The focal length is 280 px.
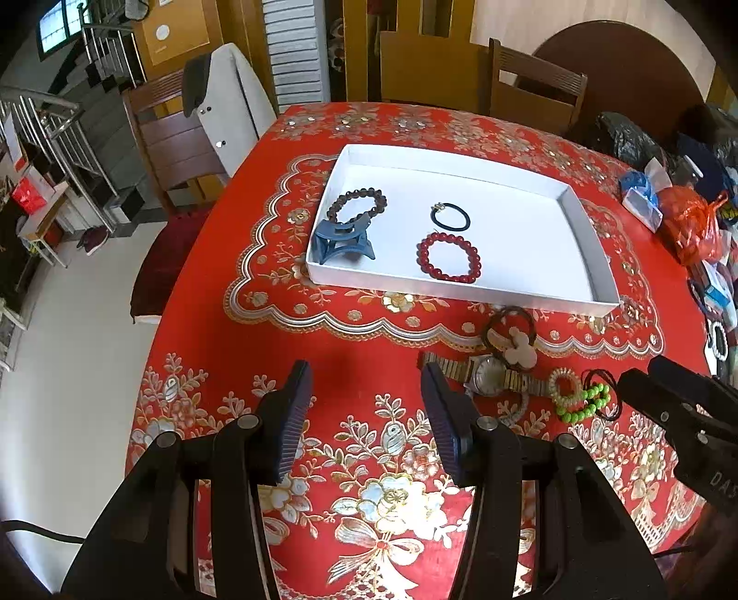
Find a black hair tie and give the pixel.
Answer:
[451,216]

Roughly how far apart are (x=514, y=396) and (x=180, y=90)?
0.99 metres

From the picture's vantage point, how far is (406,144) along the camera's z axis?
0.40 meters

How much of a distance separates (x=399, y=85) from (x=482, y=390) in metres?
0.97

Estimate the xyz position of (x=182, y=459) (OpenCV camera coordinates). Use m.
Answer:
(-0.054, 0.046, 0.061)

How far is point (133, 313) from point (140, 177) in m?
1.59

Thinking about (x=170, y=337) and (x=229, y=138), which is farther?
(x=229, y=138)

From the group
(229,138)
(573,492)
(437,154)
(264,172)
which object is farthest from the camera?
(229,138)

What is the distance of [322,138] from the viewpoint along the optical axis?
0.41m

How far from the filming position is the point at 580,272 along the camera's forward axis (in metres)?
0.28

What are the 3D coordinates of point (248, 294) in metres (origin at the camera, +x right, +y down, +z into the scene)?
(-0.115, -0.007, 0.264)

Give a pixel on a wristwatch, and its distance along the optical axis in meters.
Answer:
(489, 369), 0.210 meters

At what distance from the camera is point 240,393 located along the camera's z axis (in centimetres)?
21.6

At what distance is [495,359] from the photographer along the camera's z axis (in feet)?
0.69

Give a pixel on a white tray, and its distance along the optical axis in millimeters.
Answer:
(586,236), 286 millimeters

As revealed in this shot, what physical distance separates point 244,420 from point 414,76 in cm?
103.2

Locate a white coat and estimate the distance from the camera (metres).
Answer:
[240,102], 0.583 metres

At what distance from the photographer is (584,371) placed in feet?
0.72

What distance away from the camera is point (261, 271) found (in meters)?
0.28

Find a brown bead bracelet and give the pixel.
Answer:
[358,203]

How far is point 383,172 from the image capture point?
35.4cm

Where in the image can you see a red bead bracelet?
[449, 257]

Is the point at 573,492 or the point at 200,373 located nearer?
the point at 573,492
